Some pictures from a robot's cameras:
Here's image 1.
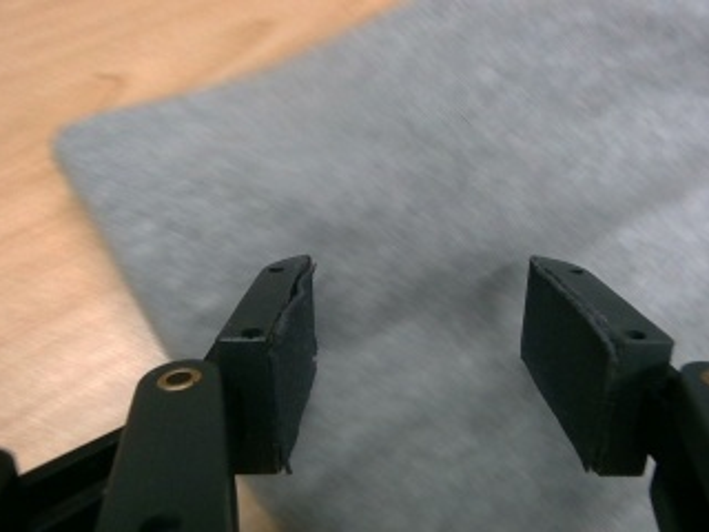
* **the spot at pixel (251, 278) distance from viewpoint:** 4 inches
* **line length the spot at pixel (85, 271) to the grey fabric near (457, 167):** 4 inches
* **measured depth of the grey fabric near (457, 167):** 5 inches
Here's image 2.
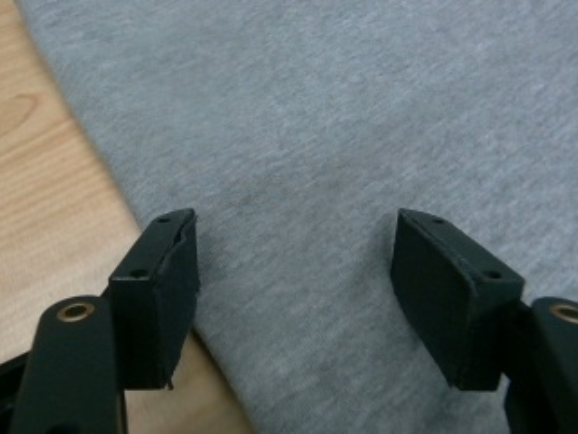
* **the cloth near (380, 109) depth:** 5 inches
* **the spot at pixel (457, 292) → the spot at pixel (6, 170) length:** 5 inches
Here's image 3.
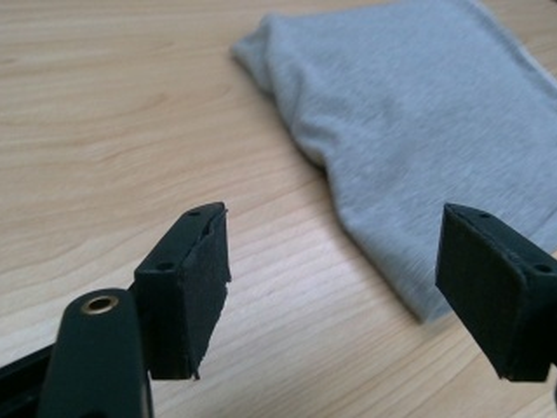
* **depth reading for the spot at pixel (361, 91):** 9 inches
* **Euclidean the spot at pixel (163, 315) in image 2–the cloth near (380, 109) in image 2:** 4 inches
